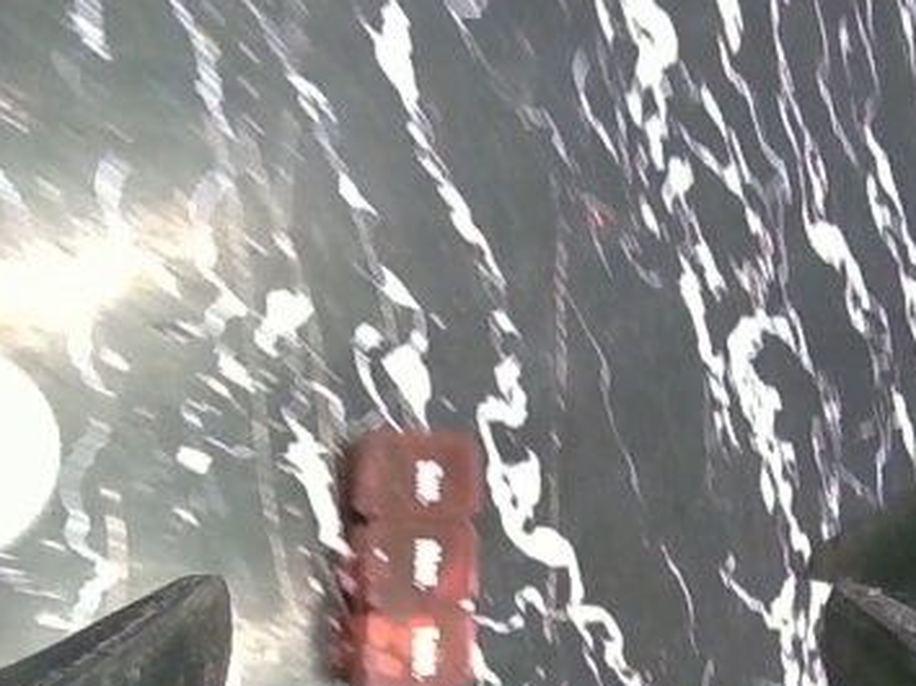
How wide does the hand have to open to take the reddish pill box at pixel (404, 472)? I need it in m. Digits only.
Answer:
0.027
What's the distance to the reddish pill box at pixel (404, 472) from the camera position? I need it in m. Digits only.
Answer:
0.325
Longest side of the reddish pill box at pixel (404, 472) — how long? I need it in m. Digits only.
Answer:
0.044
